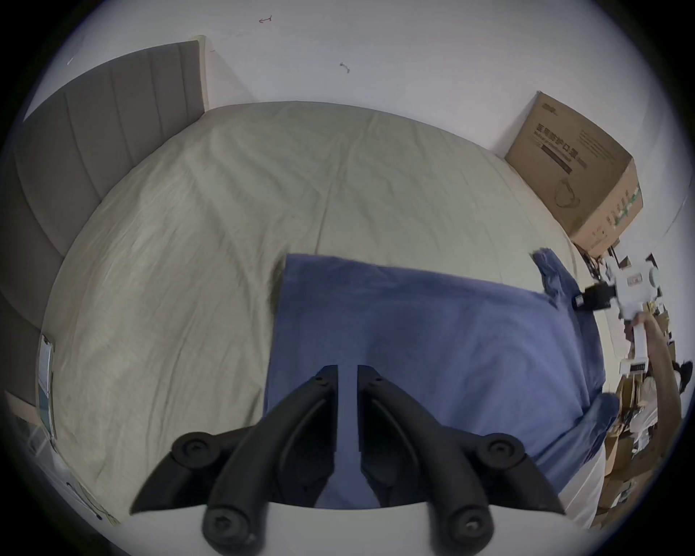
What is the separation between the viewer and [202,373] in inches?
5.19

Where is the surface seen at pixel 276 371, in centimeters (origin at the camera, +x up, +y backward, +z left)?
(-7.4, -14.6, 5.7)

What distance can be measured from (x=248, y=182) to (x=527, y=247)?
0.529 meters

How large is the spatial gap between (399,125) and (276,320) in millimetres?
724

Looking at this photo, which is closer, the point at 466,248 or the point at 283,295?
the point at 283,295

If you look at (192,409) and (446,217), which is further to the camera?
(446,217)

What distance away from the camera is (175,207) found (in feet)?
0.713

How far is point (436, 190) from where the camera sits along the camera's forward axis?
33.5 centimetres

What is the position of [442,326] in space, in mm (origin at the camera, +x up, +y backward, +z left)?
(-49, -192, -96)

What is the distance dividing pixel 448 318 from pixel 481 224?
0.726 feet

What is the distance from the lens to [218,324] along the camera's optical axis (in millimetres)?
156

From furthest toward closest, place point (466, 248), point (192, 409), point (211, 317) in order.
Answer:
point (466, 248)
point (211, 317)
point (192, 409)

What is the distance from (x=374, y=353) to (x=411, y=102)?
3.176 ft

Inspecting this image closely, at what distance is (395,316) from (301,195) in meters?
0.197

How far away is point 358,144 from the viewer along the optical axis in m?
0.387

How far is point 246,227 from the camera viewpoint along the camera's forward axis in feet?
0.710

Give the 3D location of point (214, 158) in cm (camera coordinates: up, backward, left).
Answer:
(23.0, -29.4, 25.4)

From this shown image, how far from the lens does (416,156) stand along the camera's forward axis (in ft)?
1.344

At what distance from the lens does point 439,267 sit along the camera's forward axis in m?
0.233

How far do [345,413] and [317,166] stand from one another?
340 millimetres

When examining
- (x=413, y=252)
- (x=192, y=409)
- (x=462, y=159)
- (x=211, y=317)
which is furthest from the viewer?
(x=462, y=159)

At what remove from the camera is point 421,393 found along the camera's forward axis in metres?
0.154

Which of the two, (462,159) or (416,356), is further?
(462,159)
